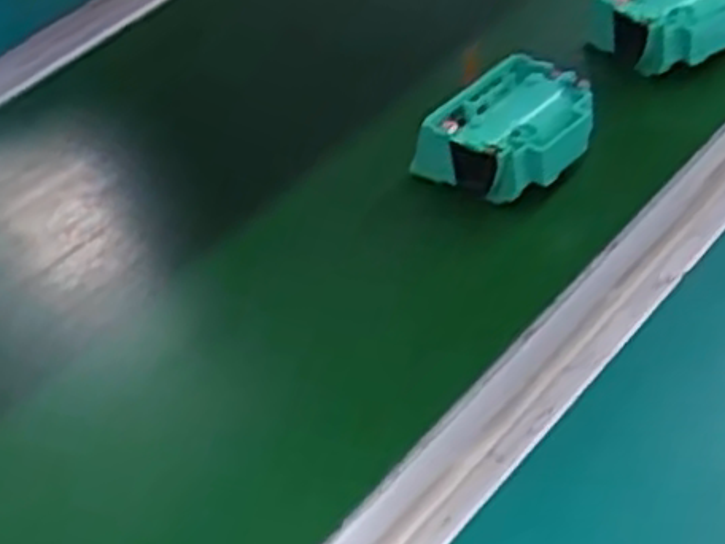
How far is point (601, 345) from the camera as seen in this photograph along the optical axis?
0.479 metres

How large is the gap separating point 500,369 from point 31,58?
44.2 cm

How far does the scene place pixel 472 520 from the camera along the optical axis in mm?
428

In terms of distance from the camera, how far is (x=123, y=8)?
77.7cm

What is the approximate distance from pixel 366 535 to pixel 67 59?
471mm

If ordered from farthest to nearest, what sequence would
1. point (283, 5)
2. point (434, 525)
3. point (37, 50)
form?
point (283, 5)
point (37, 50)
point (434, 525)

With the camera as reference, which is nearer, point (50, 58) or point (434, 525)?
point (434, 525)

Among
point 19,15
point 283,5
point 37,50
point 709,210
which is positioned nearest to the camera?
point 709,210

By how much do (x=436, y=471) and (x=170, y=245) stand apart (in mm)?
539

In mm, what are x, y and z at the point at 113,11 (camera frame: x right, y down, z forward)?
(-171, -179, 774)

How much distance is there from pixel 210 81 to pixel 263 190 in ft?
0.419

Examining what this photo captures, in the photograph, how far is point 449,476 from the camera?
443 millimetres

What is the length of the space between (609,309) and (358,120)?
52.5 cm

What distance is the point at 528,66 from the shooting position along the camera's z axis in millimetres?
572

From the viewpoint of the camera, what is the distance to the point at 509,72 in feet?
1.878

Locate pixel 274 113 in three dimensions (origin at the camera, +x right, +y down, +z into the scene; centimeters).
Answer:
(-7.3, -13.1, 92.8)

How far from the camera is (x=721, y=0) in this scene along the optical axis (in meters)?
0.600

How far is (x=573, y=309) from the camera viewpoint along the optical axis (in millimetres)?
497

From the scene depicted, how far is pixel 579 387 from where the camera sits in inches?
18.21

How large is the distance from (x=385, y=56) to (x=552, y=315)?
491 millimetres

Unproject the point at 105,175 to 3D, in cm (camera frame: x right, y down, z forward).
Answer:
(-19.9, -7.4, 87.1)

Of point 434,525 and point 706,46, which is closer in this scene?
point 434,525

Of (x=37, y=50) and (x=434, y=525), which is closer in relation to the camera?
(x=434, y=525)
